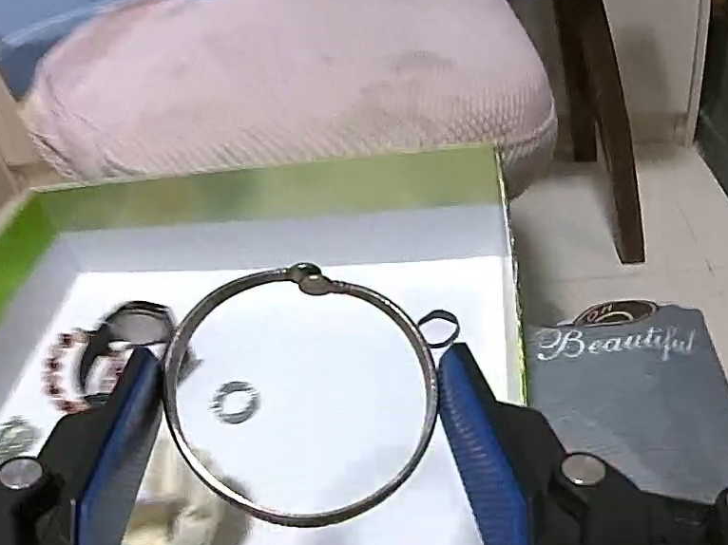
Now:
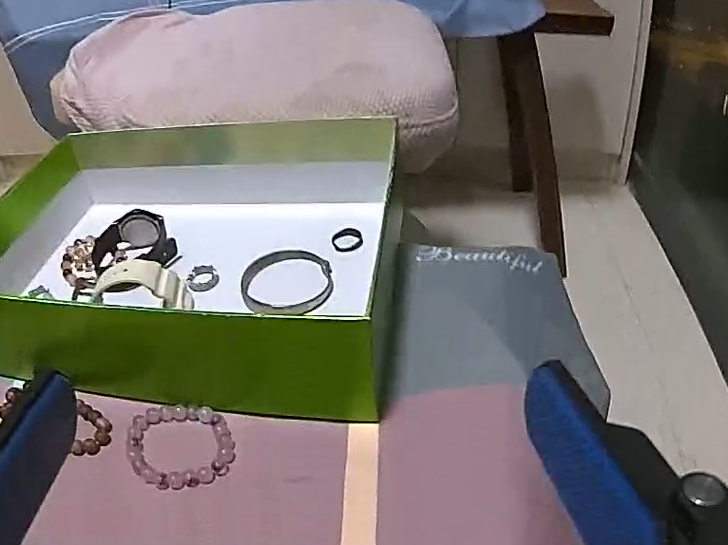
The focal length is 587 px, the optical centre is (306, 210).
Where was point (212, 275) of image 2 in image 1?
[249, 396]
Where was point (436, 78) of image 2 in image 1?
[525, 71]
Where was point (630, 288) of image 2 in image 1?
[714, 269]
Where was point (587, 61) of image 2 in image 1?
[647, 9]
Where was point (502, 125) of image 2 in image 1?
[559, 90]
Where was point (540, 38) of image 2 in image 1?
out of view
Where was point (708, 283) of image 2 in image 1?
out of view
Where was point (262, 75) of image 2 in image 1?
[289, 80]
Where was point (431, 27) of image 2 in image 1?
out of view
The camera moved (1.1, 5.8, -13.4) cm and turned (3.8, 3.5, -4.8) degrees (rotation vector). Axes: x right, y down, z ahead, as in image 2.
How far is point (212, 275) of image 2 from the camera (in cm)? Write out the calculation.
In image 1: (249, 396)
Lens distortion: too large to triangulate
Estimated depth ≈ 38.9 cm
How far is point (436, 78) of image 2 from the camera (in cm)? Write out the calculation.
In image 1: (525, 71)
Lens distortion: too large to triangulate
Estimated depth ≈ 49.1 cm
